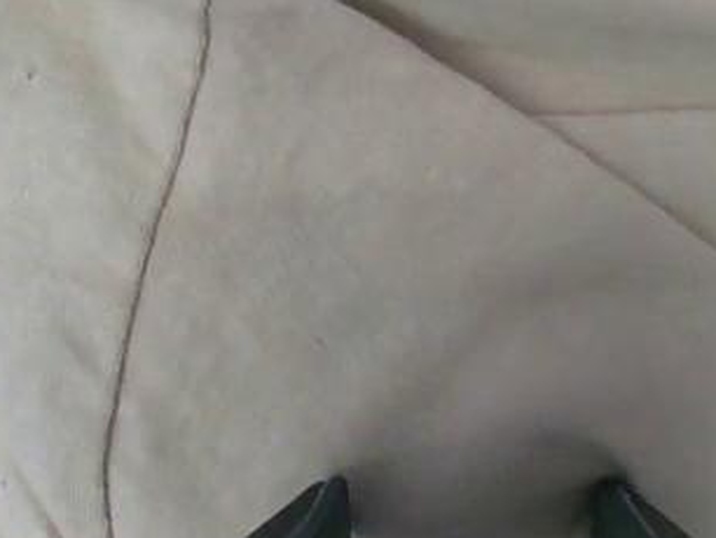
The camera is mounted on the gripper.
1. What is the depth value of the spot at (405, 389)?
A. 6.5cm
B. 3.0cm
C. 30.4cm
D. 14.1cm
D
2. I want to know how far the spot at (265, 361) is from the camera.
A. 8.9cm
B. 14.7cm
B
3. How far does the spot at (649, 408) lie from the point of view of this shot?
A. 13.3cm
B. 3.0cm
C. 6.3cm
A
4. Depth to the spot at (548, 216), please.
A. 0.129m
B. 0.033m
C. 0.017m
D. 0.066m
A
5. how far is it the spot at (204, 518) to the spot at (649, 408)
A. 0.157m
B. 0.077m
B
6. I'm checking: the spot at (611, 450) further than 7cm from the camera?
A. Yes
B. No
A
